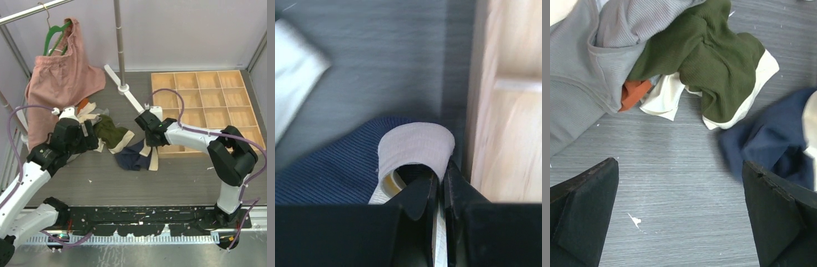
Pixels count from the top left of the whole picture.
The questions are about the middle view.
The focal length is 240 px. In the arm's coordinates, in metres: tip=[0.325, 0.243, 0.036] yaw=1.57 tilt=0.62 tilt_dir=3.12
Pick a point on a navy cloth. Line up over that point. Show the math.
Navy cloth: at (323, 183)
Where the gripper would land: (440, 154)
Offset right in the picture ~ -0.072 m
Offset up in the picture ~ -0.010 m
Picture right, in the arm's axes = (cos(yaw), sin(yaw)) = (cos(1.57), sin(1.57)) = (0.001, 1.000)
Picture up, in the arm's axes = (-sin(yaw), cos(yaw)) = (-1.000, 0.001)
Move = offset right * picture right + offset up * picture up = -0.072 * (0.001, 1.000) + (-0.010) * (-1.000, 0.001) = (0.010, -0.072) m
Target = tip + move = (0.325, 0.243) + (0.010, -0.072) = (0.335, 0.171) m
Length of the move = sqrt(0.010**2 + (-0.072)**2) = 0.073 m
Already lined up (within 0.02 m)? 0.073 >= 0.02, so no
